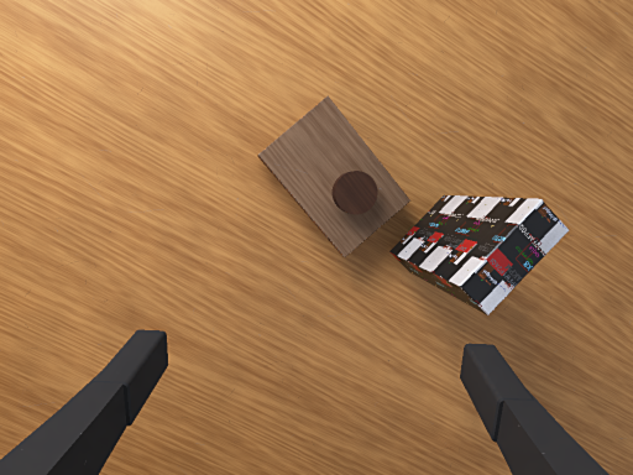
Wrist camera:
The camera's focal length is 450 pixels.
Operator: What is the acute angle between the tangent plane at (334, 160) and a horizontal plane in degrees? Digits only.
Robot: 0
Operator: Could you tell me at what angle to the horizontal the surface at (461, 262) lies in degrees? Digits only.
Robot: 90
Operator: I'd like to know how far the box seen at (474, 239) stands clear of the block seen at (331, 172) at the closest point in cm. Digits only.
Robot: 2.7
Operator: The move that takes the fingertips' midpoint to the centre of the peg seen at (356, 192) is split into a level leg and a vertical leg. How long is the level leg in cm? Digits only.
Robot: 8.2
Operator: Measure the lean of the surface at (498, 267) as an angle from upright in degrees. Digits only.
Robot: 90
